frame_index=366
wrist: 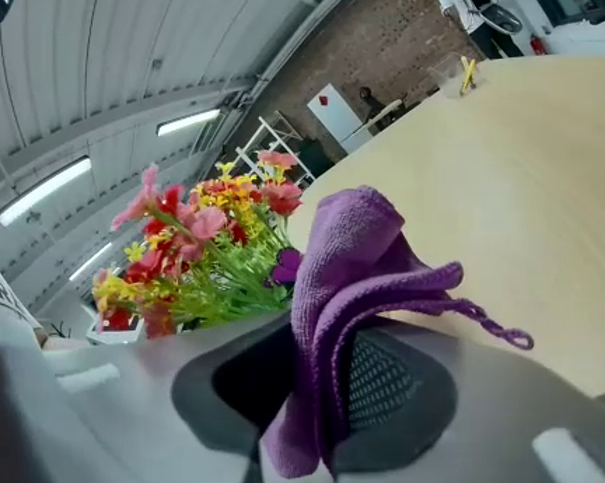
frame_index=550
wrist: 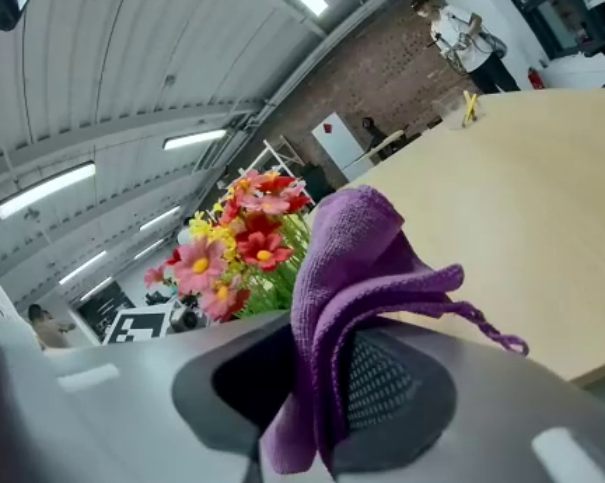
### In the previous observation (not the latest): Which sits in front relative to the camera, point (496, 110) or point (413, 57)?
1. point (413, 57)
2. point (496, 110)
2.

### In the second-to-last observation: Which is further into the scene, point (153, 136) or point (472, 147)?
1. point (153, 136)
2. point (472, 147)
1.

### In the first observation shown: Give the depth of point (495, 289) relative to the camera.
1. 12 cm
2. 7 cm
1.

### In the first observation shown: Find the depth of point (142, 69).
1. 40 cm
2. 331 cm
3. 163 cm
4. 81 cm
3.

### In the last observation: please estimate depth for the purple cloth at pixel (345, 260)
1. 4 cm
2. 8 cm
2.

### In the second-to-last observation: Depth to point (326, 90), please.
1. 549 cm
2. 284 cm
2.

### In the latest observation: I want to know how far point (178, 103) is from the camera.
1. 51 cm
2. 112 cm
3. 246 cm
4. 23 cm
3.

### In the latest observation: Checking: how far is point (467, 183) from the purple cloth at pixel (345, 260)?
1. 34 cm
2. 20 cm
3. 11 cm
1.

